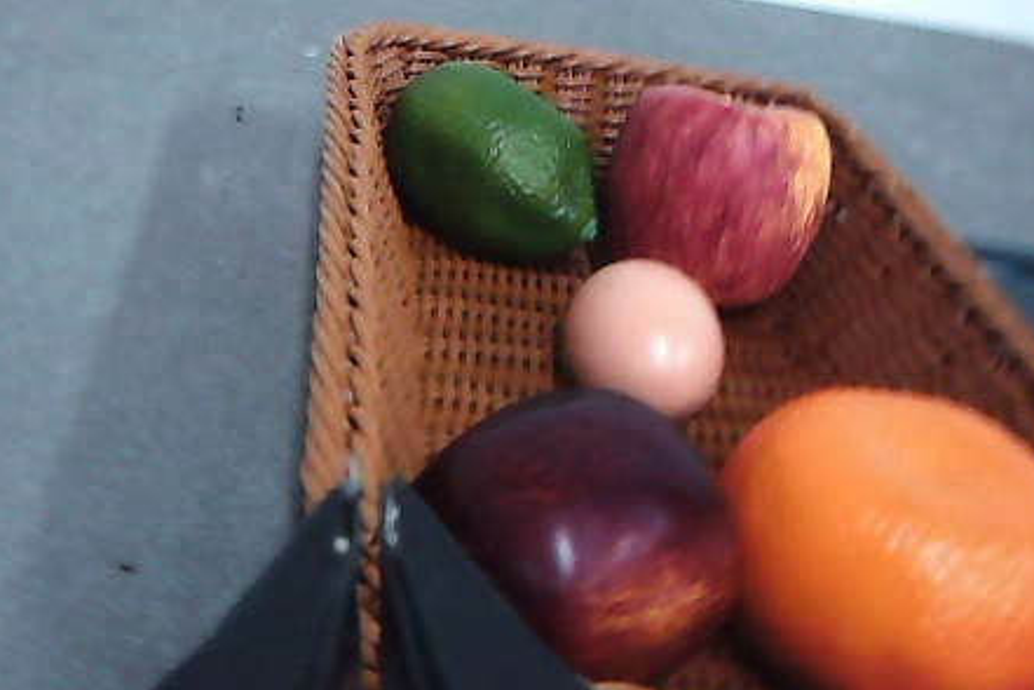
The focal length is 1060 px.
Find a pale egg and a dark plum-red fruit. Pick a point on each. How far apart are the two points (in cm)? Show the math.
Pale egg: pixel (645, 332), depth ≈ 29.6 cm
Dark plum-red fruit: pixel (594, 526), depth ≈ 20.0 cm
Offset across the image ≈ 4.5 cm
Depth offset = 29.6 − 20.0 = 9.6 cm
Straight-line distance = √(offset across the image² + depth offset²) = √(4.5² + 9.6²) = 10.6 cm
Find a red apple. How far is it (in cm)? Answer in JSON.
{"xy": [723, 191], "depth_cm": 33.4}
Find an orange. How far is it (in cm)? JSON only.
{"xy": [910, 550], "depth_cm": 21.0}
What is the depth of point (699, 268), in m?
0.344
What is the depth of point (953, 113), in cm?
61.0
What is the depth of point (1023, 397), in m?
0.280
